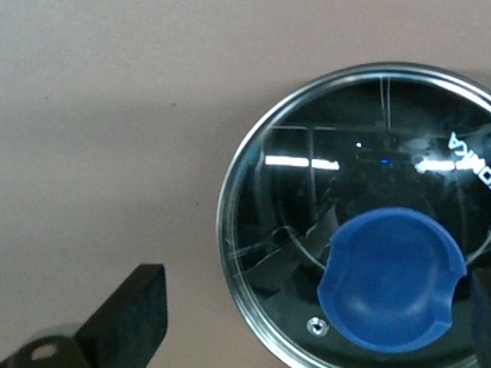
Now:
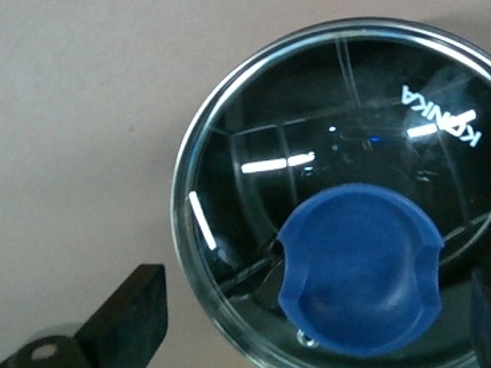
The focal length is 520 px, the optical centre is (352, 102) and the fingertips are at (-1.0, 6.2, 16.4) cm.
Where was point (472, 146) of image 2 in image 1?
out of view
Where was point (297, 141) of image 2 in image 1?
[322, 146]
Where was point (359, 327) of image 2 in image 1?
[378, 327]
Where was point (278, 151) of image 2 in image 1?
[304, 151]
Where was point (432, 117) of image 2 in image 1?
[466, 160]
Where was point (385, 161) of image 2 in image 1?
[410, 187]
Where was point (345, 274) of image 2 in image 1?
[375, 280]
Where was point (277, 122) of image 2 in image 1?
[309, 125]
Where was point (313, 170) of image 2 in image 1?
[336, 178]
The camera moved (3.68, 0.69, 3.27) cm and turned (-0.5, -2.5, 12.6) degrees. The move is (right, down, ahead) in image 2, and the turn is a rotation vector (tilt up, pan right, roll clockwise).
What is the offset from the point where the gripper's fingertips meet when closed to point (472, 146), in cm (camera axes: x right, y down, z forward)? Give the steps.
Match in image 1: out of view, so can't triangulate
Depth by eye ~ 21.8 cm
Right of the camera = (x - centre x) * depth / focal length = (472 - 352) * 21.8 / 520 = 5.0 cm
Down from the camera = (y - centre y) * depth / focal length = (146 - 102) * 21.8 / 520 = 1.8 cm
Offset = (right, down, depth) - fingertips = (5.0, 1.8, 21.8) - (-1.0, 6.2, 16.4) = (6.0, -4.4, 5.4) cm
Between the fingers? no
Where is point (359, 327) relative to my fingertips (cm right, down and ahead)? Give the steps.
Match in image 1: (378, 327)
Lens distortion: small
With the camera's turn undone = (378, 327) rotated by (0.5, 2.5, -12.6) degrees = (449, 309)
Disparity in x = 449 - 359 = 90 px
Pixels from centre = 449 - 352 = 97 px
Depth = (focal length * move right - pixels from centre * move ahead) / disparity = (520 * 3.68 - 97 * 3.27) / 90 = (1913.6 - 317.19) / 90 = 1596.41 / 90 = 17.7 cm
Right of the camera = (x - centre x) * depth / focal length = (359 - 352) * 17.7 / 520 = 0.2 cm
Down from the camera = (y - centre y) * depth / focal length = (327 - 102) * 17.7 / 520 = 7.7 cm
Offset = (right, down, depth) - fingertips = (0.2, 7.7, 17.7) - (-1.0, 6.2, 16.4) = (1.2, 1.5, 1.3) cm
Between the fingers? maybe
